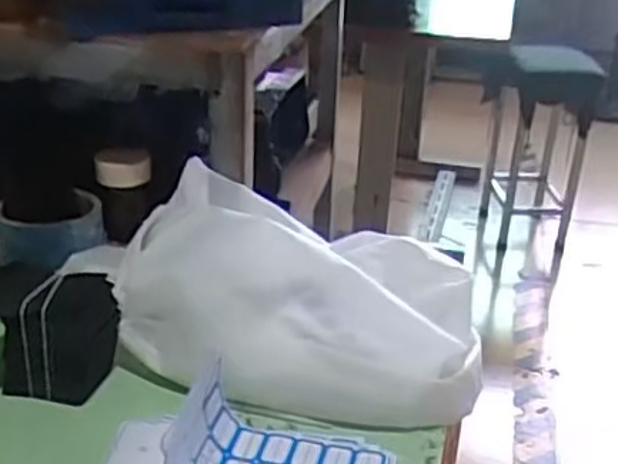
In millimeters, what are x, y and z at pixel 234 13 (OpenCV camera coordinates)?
(-70, -204, 802)

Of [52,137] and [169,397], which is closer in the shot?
[169,397]

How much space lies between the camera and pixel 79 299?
69.2cm

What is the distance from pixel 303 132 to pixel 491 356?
104.0 cm

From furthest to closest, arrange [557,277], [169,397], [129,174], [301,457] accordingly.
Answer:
1. [557,277]
2. [129,174]
3. [169,397]
4. [301,457]

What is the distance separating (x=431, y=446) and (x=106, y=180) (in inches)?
17.30

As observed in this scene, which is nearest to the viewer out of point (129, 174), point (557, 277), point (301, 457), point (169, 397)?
point (301, 457)

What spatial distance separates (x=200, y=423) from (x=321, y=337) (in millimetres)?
137

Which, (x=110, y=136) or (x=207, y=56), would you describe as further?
(x=110, y=136)

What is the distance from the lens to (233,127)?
0.775 metres

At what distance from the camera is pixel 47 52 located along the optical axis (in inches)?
29.74

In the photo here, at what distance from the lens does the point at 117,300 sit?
2.441 ft

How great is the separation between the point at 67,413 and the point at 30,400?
35 millimetres

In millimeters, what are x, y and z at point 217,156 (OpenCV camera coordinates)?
(-88, -72, 804)

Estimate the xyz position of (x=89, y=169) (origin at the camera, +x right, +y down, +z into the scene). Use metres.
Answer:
(-0.235, -0.066, 0.889)

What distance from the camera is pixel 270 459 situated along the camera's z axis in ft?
2.121

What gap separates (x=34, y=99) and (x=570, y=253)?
215.8 centimetres

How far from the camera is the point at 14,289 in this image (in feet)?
2.332

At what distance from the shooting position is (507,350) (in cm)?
219.1

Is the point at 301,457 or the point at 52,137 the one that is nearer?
the point at 301,457

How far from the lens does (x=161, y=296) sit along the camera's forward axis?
0.731m

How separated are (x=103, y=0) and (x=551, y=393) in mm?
1631

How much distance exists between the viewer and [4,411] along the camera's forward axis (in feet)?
2.264
